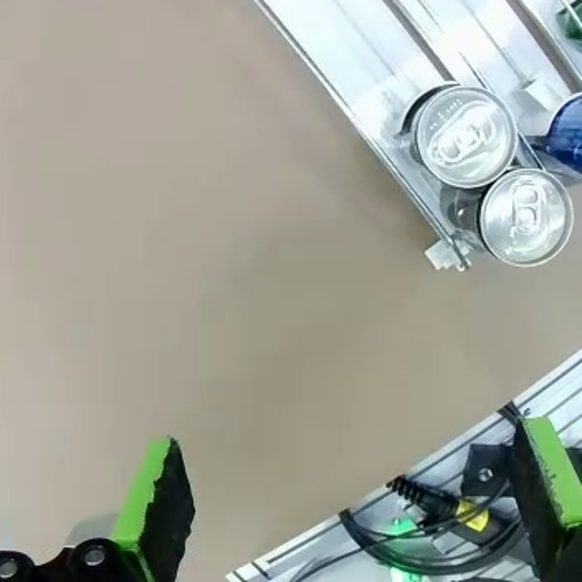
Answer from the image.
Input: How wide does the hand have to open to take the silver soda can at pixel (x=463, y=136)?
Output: 54 mm
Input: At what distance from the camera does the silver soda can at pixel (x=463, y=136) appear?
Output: 287 mm
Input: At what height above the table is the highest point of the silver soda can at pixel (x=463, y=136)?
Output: 128 mm
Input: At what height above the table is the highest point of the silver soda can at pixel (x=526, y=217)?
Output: 127 mm
